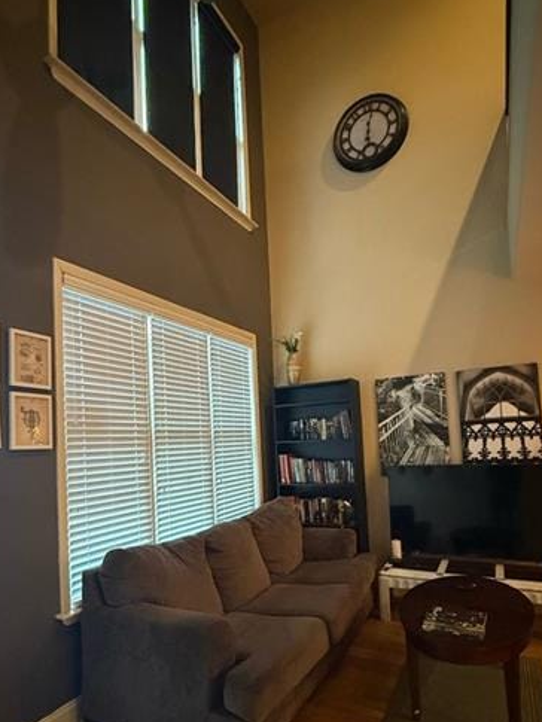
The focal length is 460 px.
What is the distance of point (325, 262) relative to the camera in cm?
482

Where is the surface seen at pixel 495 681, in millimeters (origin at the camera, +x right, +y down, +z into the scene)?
(1285, 1846, 2487)

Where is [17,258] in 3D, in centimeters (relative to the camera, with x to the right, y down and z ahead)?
(-129, -50, 235)

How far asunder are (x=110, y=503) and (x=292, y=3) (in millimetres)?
5480

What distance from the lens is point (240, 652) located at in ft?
6.54

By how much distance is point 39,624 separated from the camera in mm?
2066

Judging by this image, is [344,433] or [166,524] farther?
[344,433]

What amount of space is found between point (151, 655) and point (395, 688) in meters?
1.46

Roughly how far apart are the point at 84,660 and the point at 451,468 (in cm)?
300

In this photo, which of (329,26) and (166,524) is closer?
(166,524)

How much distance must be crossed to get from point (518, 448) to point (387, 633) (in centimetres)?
181

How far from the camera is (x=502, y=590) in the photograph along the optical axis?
2559 mm

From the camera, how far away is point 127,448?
9.33 feet

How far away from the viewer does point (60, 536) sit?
2.26 meters

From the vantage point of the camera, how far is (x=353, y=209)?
188 inches

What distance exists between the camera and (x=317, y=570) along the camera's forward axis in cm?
323

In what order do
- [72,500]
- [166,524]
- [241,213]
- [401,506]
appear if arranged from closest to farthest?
[72,500] < [166,524] < [401,506] < [241,213]

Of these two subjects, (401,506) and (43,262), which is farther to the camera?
(401,506)

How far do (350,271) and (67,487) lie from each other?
10.9 feet

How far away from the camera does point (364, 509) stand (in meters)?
4.04

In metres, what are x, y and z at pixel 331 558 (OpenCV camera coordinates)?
(0.47, 1.59, 3.50)

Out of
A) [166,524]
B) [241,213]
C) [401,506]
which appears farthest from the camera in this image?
[241,213]

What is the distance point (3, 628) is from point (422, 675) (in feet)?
7.66
